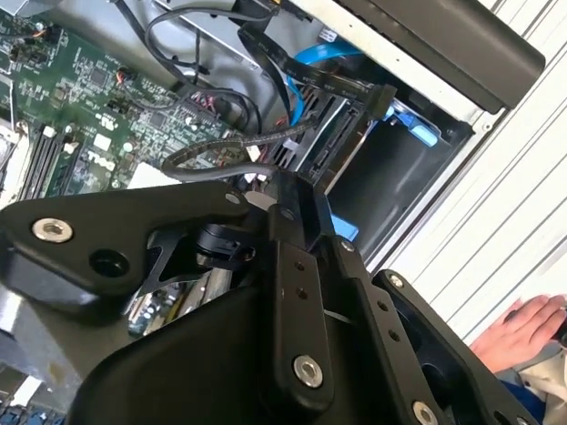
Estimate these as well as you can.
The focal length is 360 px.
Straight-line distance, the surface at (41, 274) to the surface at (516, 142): 413 millimeters.
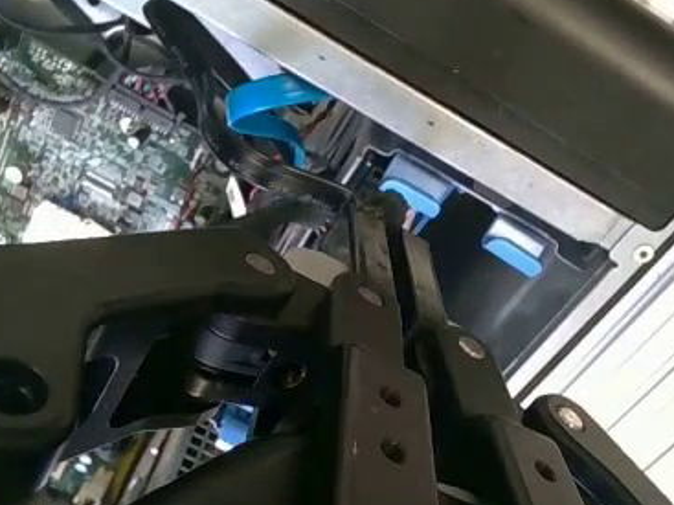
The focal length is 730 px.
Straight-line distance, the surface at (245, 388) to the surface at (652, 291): 308 millimeters.
